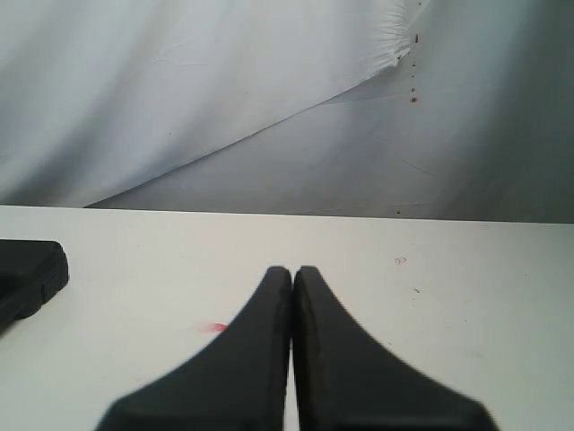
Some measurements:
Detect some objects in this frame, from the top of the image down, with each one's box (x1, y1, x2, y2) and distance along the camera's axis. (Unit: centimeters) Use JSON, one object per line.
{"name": "white plastic sheet", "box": [0, 0, 409, 207], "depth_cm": 96.1}
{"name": "black plastic object", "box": [0, 240, 69, 330], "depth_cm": 47.6}

